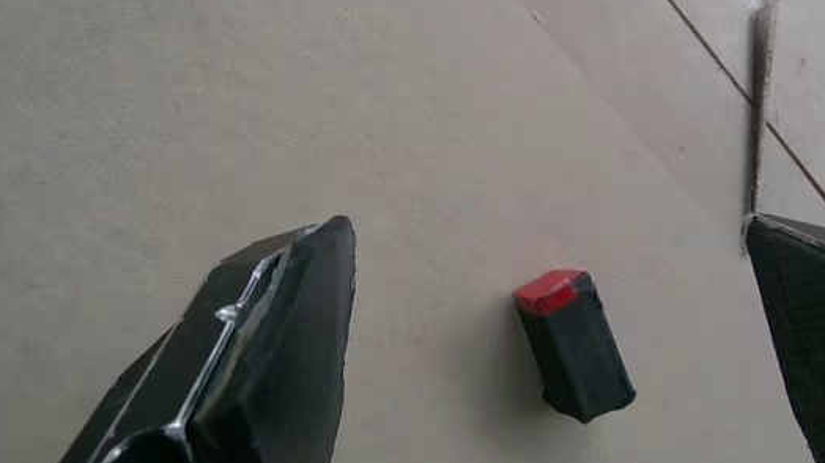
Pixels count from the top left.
Prompt: What's the real length of the red marker seen at (573, 339), longest dimension? Tell me briefly.
Response: Roughly 3.4 cm.

Prompt: Work out how far the red marker seen at (573, 339) is from the camera's viewpoint. Tell me briefly.
Response: It's roughly 13.9 cm from the lens.

Prompt: I'm about to grab the red marker seen at (573, 339). How wide is it? Tell me briefly.
Response: It measures about 1.9 cm.

